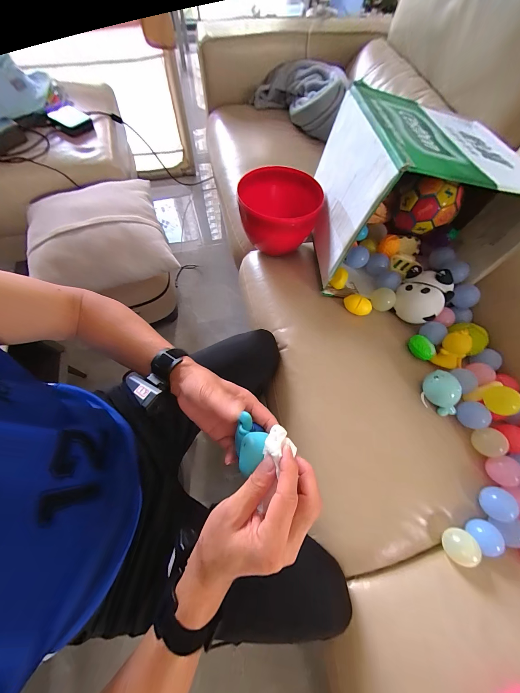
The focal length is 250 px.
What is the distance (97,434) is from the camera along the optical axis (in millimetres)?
328

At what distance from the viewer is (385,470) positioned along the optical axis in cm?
50.4

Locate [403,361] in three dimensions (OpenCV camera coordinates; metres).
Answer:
(0.331, 0.034, 0.581)

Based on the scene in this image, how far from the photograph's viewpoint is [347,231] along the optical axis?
49.4 cm

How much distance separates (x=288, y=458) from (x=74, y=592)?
27.5 cm

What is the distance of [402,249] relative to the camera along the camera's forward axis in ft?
2.15

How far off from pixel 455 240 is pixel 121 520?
0.89 m

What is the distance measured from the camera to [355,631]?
17.07 inches

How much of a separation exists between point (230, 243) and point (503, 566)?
3.108 feet

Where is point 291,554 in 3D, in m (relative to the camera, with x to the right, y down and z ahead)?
(0.029, 0.189, 0.228)

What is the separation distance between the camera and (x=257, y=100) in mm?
935

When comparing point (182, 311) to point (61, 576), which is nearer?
point (61, 576)

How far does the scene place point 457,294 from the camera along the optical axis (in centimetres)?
59.2

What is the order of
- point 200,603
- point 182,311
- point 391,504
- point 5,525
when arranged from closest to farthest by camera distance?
point 5,525 < point 200,603 < point 391,504 < point 182,311

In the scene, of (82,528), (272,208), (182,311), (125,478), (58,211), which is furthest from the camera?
(182,311)

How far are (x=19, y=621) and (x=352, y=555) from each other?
0.45 metres

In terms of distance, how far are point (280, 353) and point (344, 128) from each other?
0.53 m

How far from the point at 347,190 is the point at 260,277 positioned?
0.27 metres

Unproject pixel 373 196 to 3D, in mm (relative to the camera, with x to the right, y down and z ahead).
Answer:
(193, -256, 428)

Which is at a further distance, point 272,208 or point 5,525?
point 272,208

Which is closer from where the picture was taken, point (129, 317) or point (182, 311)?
point (129, 317)

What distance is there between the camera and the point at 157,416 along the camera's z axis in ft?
1.67

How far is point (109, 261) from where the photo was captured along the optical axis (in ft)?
2.38
